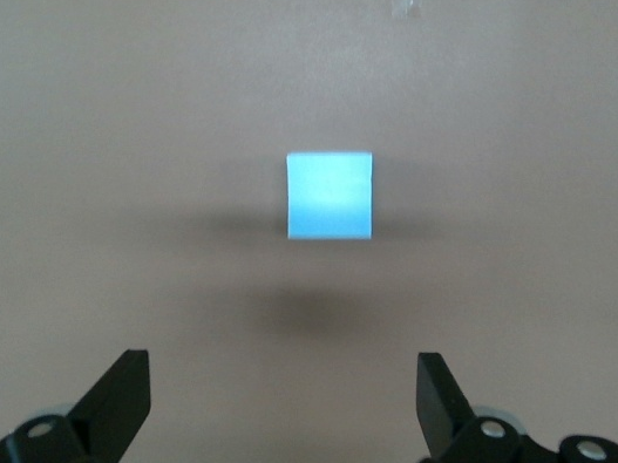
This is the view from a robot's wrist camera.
> Ignore everything else; how wide is the light blue block (cm)?
Roughly 6.1 cm
> From the camera, how far is the light blue block (cm)?
Roughly 33.9 cm
